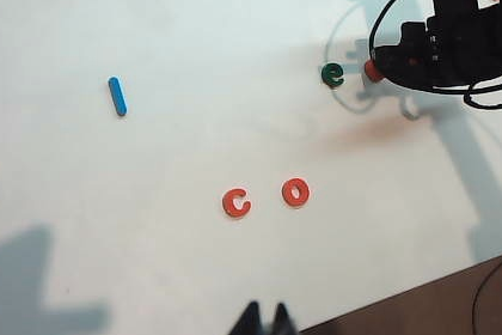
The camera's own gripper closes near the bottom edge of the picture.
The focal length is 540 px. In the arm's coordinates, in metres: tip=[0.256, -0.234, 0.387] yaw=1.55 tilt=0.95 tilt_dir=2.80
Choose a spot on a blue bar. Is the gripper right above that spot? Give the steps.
Blue bar: pixel (115, 96)
Spot straight below the gripper: (103, 316)
Offset right in the picture ≈ -0.019 m (measured in the arm's xy plane; from this camera angle, the point appears right of the landing spot)
Offset up in the picture ≈ 0.164 m
Picture right, in the arm's axes = (cos(yaw), sin(yaw)) = (cos(1.55), sin(1.55)) = (0.021, 1.000)
Picture up, in the arm's axes = (-sin(yaw), cos(yaw)) = (-1.000, 0.021)
Move = offset right × picture right + offset up × picture up = -0.019 × (0.021, 1.000) + 0.164 × (-1.000, 0.021) = (-0.164, -0.016) m
New position = tip + move = (0.256, -0.234) + (-0.164, -0.016) = (0.092, -0.250) m
Distance to move = √((-0.164)² + (-0.016)²) = 0.165 m
Lined up (within 0.02 m)? 0.165 ≥ 0.02, so no
